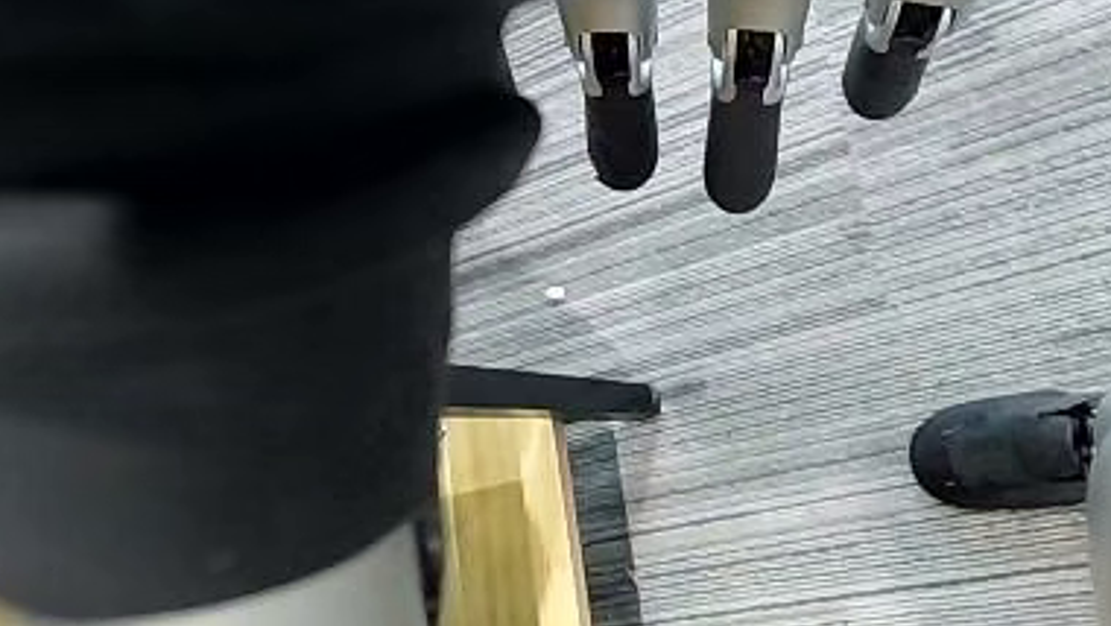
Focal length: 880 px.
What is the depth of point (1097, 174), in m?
0.528
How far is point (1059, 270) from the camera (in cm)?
52.8
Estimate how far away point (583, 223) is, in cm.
69.0
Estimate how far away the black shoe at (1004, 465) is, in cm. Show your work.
Real span ≈ 6.1 cm
Edge pixels: (1004, 399), (1004, 507)
Span in pixels = 507 - 399 = 108 px
Depth = focal length * real span / span in pixels = 880 * 6.1 / 108 = 49.7 cm
